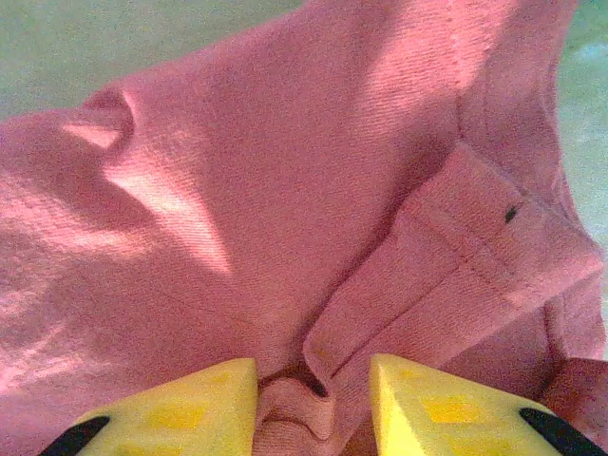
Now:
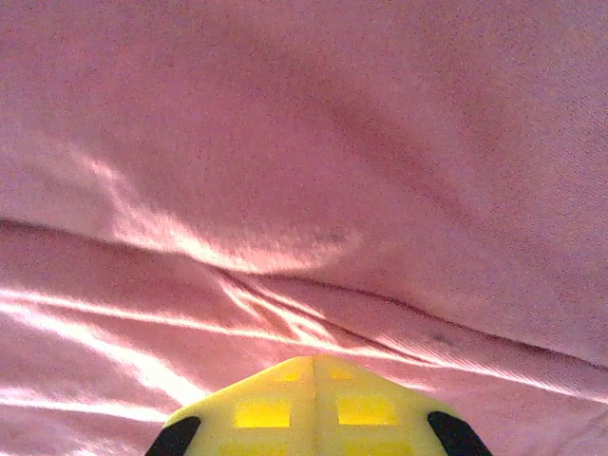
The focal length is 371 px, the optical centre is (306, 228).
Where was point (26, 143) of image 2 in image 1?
out of view
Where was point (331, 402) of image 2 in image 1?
on the gripper
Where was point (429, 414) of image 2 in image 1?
on the gripper
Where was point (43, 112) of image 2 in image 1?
out of view
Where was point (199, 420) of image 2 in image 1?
on the gripper
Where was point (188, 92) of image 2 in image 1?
out of view
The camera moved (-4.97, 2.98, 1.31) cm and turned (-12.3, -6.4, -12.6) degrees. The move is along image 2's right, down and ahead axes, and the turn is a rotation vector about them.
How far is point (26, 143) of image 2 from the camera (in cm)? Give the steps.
In image 1: out of view, so can't triangulate
Estimated depth ≈ 8.9 cm
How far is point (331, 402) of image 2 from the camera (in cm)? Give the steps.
In image 1: it moves with the camera, so can't triangulate
Estimated depth ≈ 6.8 cm
